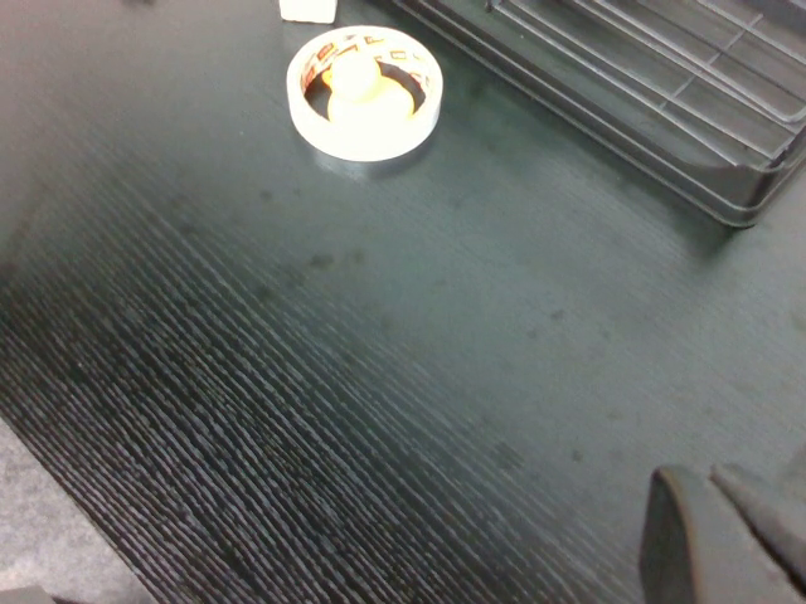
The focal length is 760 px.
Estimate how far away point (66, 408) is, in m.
0.364
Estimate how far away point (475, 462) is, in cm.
36.5
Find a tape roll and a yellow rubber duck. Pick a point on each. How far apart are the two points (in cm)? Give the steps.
Tape roll: pixel (396, 49), depth ≈ 47.8 cm
Yellow rubber duck: pixel (368, 100), depth ≈ 44.0 cm
Gap across the image ≈ 4.5 cm
Depth gap = 47.8 − 44.0 = 3.8 cm
Straight-line distance = √(gap across the image² + depth gap²) = √(4.5² + 3.8²) = 5.9 cm
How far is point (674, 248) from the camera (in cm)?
43.5
